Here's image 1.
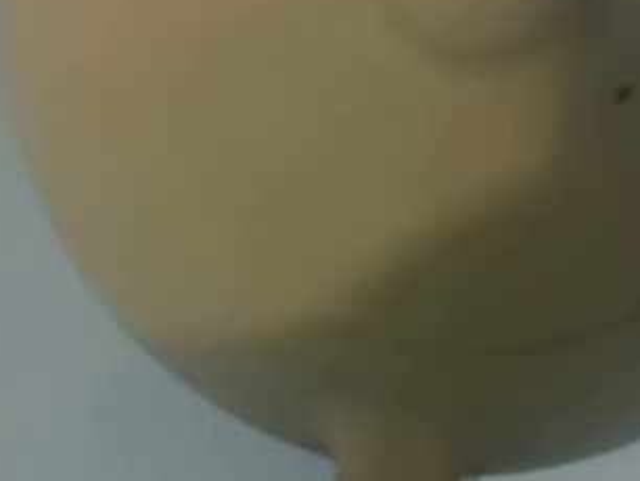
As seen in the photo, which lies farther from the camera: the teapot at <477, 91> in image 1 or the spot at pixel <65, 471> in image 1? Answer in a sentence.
For the teapot at <477, 91> in image 1 versus the spot at pixel <65, 471> in image 1, the deeper object is the spot at pixel <65, 471> in image 1.
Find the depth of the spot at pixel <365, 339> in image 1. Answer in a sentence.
Measured from the camera, the spot at pixel <365, 339> in image 1 is 9.2 cm away.
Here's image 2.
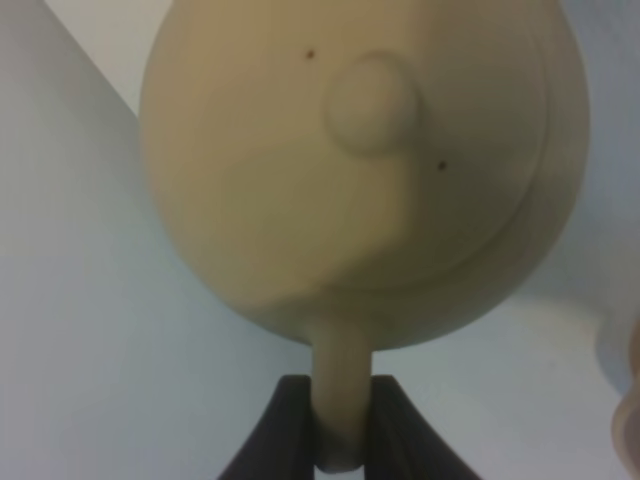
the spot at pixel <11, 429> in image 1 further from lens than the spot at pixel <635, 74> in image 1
Yes.
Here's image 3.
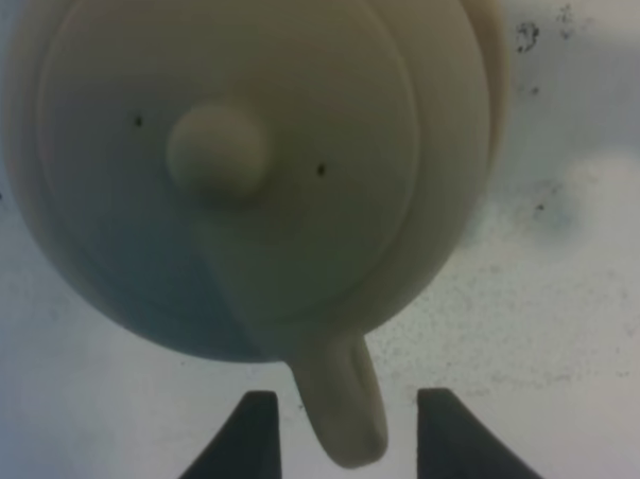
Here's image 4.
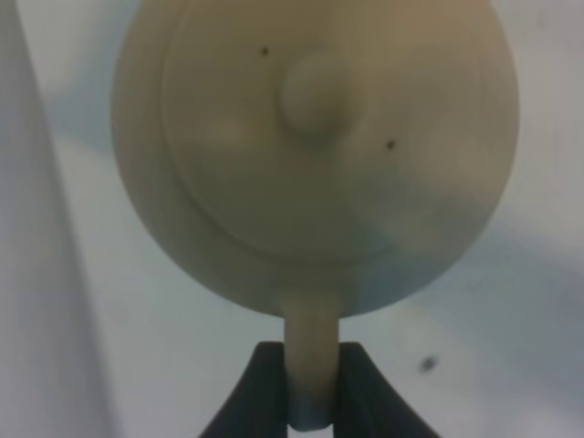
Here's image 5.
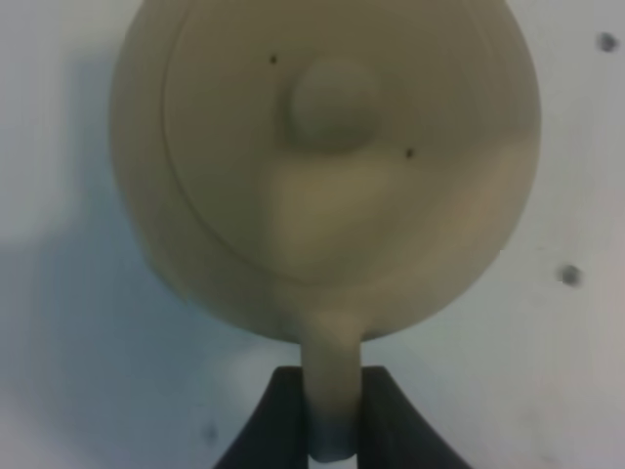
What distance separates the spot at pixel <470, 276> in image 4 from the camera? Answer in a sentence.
The estimated depth of the spot at pixel <470, 276> in image 4 from the camera is 27.5 cm.
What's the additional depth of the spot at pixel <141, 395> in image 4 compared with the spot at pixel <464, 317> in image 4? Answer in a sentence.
The spot at pixel <141, 395> in image 4 sits deeper in the scene than the spot at pixel <464, 317> in image 4, by 5.5 cm.
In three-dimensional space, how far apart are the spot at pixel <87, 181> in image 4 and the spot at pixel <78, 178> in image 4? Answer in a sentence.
Going straight from the spot at pixel <87, 181> in image 4 to the spot at pixel <78, 178> in image 4 covers 0.6 cm.
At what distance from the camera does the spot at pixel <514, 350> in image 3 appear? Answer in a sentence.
The camera sees the spot at pixel <514, 350> in image 3 at a depth of 18.6 cm.
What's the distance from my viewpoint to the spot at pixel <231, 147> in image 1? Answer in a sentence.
The spot at pixel <231, 147> in image 1 appears at a camera distance of 9.0 cm.
